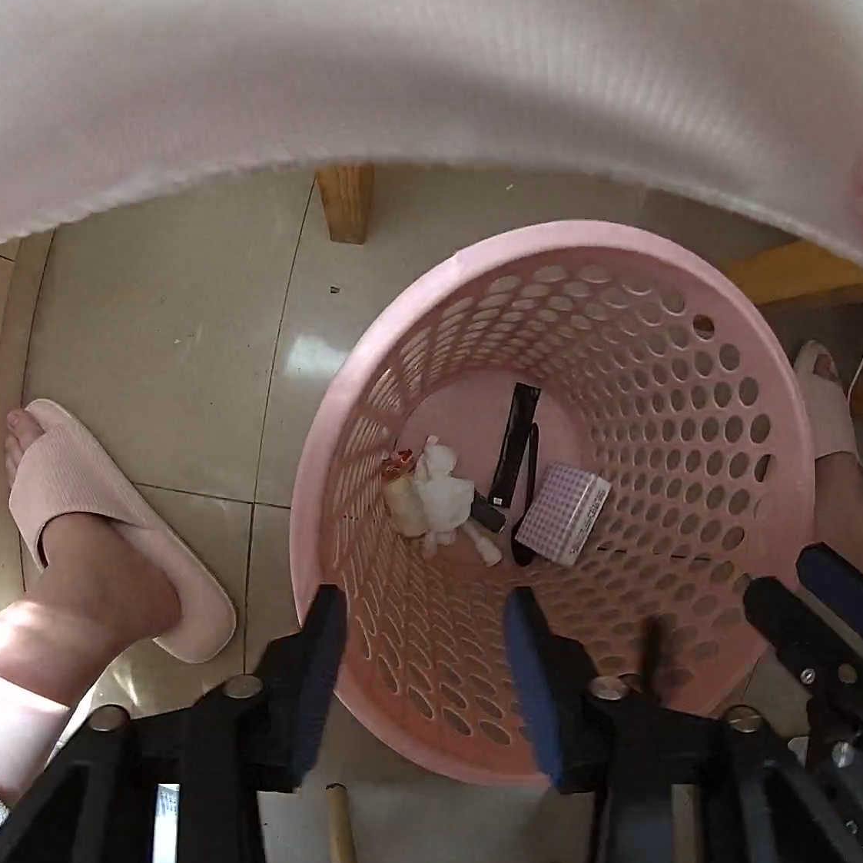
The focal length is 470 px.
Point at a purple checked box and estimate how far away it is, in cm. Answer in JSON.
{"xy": [564, 513], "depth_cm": 35.0}
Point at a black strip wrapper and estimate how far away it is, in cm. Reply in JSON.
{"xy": [514, 448], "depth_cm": 37.9}
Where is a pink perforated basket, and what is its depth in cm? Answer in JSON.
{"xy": [579, 237], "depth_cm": 14.9}
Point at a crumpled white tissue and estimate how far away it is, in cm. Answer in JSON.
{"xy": [445, 494], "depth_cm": 37.0}
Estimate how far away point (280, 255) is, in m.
0.343
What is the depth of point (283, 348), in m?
0.356
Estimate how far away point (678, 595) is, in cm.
25.4
